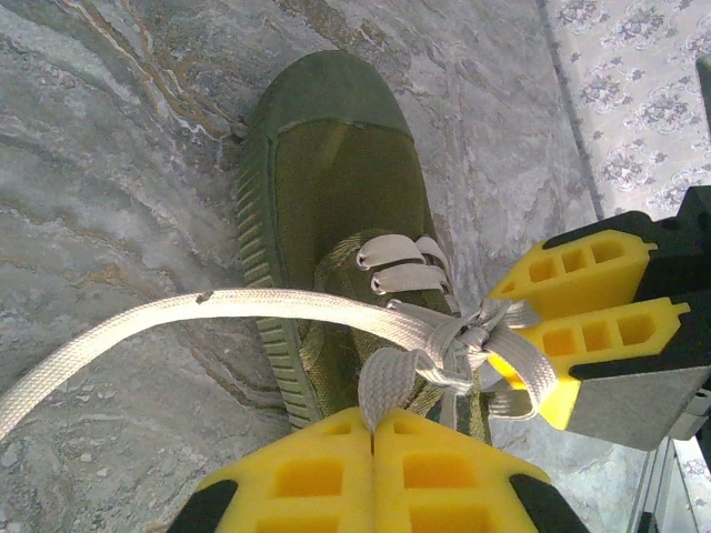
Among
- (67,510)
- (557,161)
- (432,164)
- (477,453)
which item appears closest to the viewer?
(477,453)

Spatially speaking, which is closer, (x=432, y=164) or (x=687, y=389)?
(x=687, y=389)

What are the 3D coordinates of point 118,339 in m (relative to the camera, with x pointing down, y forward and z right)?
(0.023, 0.137, -0.077)

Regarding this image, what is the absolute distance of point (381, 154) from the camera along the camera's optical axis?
0.644 feet

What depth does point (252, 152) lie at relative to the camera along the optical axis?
0.17 metres

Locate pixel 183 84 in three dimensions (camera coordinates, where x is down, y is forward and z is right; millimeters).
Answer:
(-73, 173, -71)

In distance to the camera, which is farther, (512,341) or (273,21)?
(273,21)

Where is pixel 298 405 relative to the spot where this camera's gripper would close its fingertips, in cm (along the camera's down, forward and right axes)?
(1.6, 6.7, -2.4)

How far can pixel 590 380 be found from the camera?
133mm

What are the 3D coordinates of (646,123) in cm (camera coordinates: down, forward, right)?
(-19.7, 59.1, 39.1)

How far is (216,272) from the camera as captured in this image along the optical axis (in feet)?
0.55

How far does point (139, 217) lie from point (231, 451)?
0.297 ft

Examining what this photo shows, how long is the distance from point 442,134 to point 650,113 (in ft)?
1.45

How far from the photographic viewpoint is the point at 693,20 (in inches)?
21.12

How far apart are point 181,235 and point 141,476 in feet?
0.27

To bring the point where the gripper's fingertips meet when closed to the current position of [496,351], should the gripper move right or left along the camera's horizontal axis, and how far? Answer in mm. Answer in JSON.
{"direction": "right", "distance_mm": 43}

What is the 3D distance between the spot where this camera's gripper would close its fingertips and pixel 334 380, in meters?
0.06

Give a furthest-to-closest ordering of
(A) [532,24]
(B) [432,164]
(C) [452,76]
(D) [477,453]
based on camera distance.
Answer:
(A) [532,24] > (C) [452,76] > (B) [432,164] > (D) [477,453]

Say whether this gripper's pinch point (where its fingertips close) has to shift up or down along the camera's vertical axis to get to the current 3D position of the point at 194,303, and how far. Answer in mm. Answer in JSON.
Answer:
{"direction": "up", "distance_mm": 23}

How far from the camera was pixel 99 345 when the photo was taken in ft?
0.44

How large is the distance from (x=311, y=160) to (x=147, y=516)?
0.14 m

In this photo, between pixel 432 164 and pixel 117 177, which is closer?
pixel 117 177

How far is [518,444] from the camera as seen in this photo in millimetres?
315

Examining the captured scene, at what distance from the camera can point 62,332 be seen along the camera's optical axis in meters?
0.13

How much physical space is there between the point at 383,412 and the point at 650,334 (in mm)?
100

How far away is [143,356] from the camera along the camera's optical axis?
0.14 m
